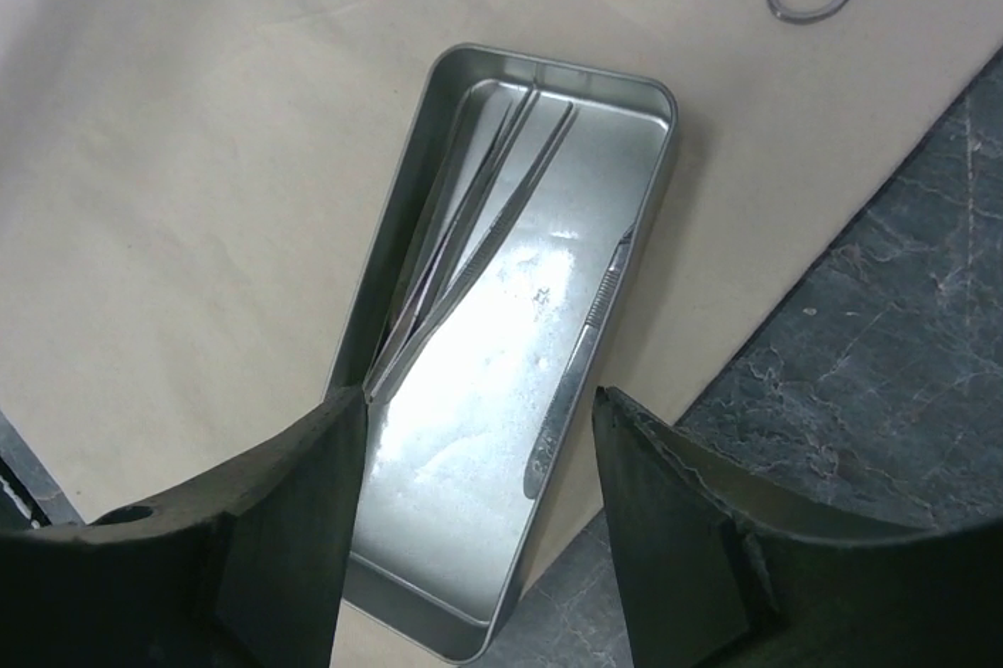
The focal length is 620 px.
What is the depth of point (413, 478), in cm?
24.1
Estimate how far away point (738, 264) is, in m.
0.205
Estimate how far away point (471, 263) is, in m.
0.236
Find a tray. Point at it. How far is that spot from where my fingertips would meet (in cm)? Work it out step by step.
Where the fingertips would meet: at (478, 399), depth ≈ 15.0 cm
Tray: at (468, 427), depth ≈ 23.4 cm
Forward = object depth - fingertip depth = 23.4 - 15.0 = 8.4 cm
Right of the fingertips ≈ -0.5 cm
Down from the fingertips ≈ 2.1 cm
Total distance = sqrt(forward^2 + right^2 + down^2) = sqrt(8.4^2 + (-0.5)^2 + 2.1^2) = 8.7 cm
